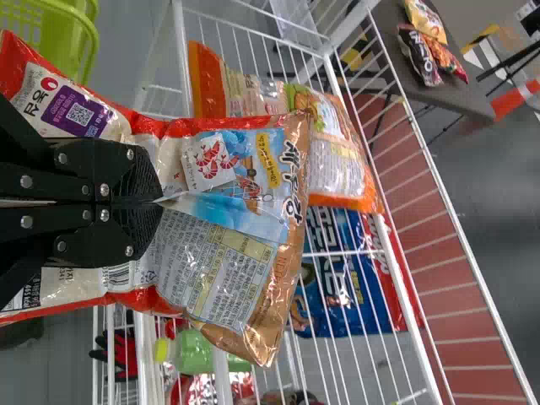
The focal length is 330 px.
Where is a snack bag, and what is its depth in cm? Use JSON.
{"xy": [415, 48], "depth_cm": 114.9}
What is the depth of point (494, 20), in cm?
206.1
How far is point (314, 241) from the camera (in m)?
0.451
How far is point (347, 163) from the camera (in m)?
0.365
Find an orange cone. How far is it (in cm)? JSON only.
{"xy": [509, 101], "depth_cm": 353.9}
